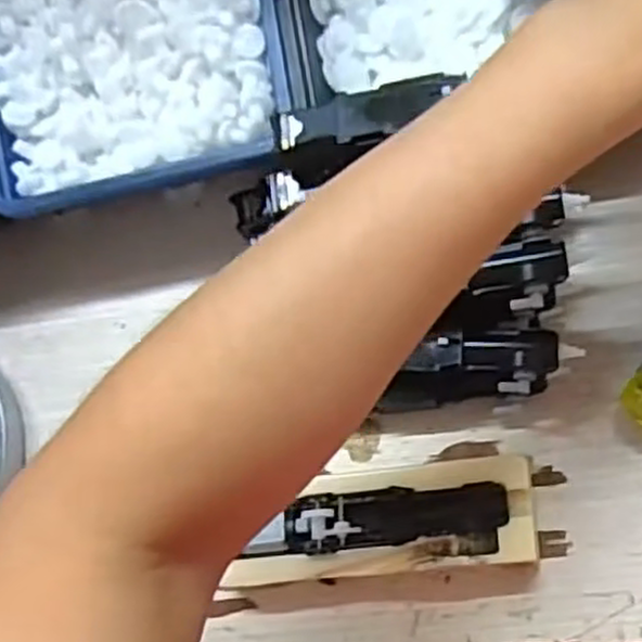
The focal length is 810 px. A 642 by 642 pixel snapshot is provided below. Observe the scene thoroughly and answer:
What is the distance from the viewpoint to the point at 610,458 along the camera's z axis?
0.338 metres

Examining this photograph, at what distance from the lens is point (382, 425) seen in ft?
1.219

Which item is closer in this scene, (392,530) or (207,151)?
(392,530)

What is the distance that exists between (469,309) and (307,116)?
10.1 cm

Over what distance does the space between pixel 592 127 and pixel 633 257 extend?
0.150 m

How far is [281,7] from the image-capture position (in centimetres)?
37.4

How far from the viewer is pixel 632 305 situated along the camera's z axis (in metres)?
0.351

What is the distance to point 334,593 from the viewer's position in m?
0.363

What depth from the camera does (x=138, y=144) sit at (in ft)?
1.269

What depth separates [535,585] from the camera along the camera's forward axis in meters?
0.332

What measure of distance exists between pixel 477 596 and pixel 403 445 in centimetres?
7.6

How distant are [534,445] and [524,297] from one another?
0.239 feet

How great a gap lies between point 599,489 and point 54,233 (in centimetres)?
30.3

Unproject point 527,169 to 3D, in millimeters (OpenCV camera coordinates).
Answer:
(59, -42, 228)

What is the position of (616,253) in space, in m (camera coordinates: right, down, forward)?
(0.137, -0.031, 0.362)

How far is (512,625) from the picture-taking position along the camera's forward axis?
1.081ft

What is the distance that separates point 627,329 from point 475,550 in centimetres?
12.0

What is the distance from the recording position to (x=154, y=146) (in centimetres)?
38.2

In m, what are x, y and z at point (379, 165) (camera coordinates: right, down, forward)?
(0.018, -0.043, 0.234)
